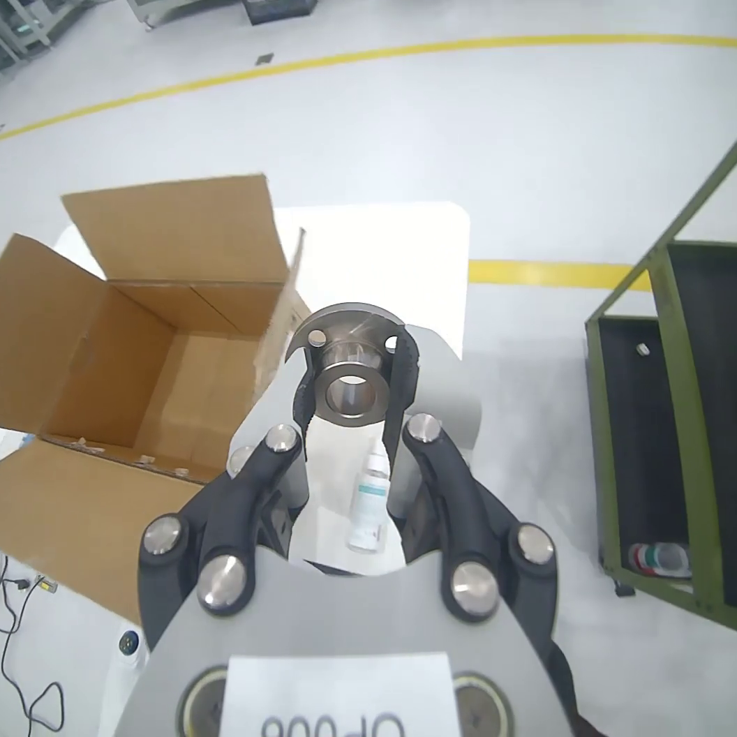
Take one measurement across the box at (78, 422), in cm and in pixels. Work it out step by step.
Physical size ≈ 40.1 cm
Endpoints: (8, 554), (210, 179)
Size in the image = sqrt((210 - 8)^2 + (554 - 179)^2) = 426 px
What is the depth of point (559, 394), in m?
1.02
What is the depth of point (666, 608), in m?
0.77
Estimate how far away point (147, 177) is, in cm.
182.0
